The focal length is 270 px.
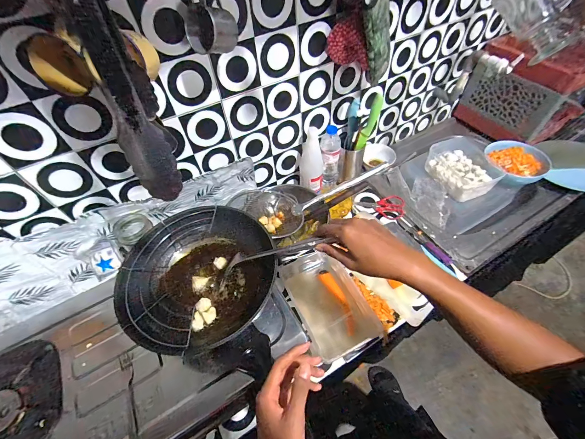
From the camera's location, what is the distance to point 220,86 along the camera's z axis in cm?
58.4

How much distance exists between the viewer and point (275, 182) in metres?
0.87

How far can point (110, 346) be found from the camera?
56.8cm

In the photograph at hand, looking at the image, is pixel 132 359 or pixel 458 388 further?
pixel 458 388

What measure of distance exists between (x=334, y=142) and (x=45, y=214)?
72.7cm

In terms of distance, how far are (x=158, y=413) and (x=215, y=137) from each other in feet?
1.91

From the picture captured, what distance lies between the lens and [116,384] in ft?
1.72

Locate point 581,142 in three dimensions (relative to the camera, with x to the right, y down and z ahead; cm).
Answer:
(107.3, -28.7, 101.5)

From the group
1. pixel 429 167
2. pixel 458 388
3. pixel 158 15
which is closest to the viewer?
pixel 158 15

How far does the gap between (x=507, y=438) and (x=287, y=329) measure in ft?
4.13

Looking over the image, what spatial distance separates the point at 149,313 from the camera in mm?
510

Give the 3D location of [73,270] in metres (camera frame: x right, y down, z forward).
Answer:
(-0.571, 0.132, 0.714)

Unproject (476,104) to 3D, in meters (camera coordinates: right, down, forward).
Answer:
(0.718, -0.447, 1.068)

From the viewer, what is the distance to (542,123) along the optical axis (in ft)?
2.98

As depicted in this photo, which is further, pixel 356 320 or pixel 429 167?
pixel 429 167

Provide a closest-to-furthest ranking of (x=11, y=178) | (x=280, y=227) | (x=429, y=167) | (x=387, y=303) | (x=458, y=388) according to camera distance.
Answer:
(x=11, y=178) → (x=387, y=303) → (x=280, y=227) → (x=429, y=167) → (x=458, y=388)

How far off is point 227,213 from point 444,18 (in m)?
0.81

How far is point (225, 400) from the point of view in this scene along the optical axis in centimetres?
57.8

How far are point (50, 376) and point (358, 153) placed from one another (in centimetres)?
91.9

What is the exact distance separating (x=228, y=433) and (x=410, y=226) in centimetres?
71.6

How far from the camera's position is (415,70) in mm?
863

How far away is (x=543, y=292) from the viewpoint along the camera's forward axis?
1628 millimetres

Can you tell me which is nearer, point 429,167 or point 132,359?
point 132,359
